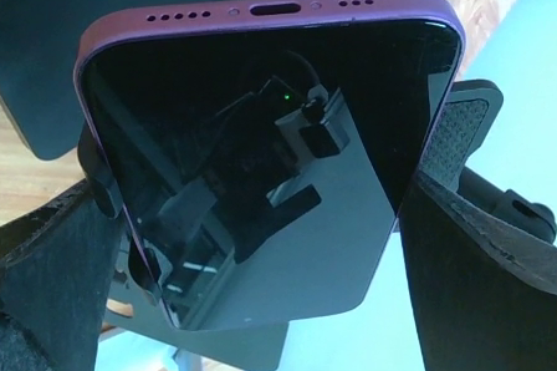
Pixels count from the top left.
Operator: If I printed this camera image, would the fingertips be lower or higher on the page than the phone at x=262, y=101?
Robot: lower
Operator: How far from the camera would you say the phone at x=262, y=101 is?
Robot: 4.0 inches
